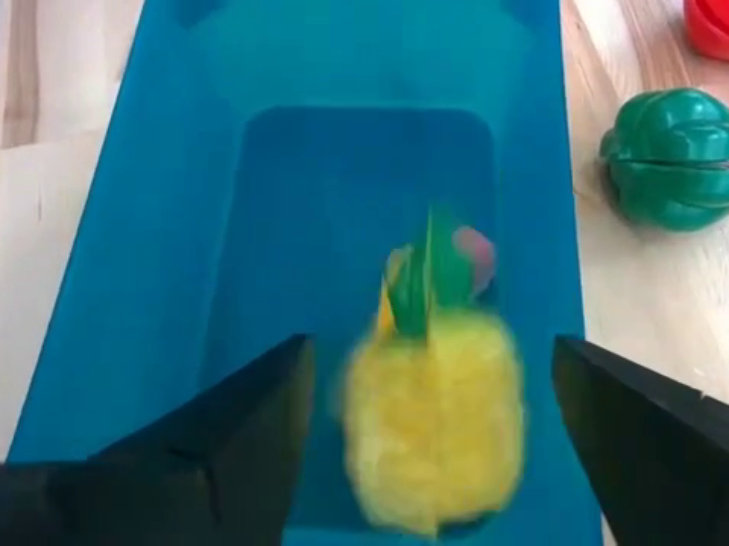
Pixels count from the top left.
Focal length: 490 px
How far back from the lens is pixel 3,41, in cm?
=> 24.7 cm.
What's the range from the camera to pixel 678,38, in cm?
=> Roughly 21.2 cm from the viewpoint.
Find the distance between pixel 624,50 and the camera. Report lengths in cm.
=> I'd estimate 21.2 cm.
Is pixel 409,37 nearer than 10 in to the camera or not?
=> yes
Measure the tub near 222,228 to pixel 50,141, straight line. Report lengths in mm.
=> Roughly 93 mm.
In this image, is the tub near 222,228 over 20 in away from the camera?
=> no
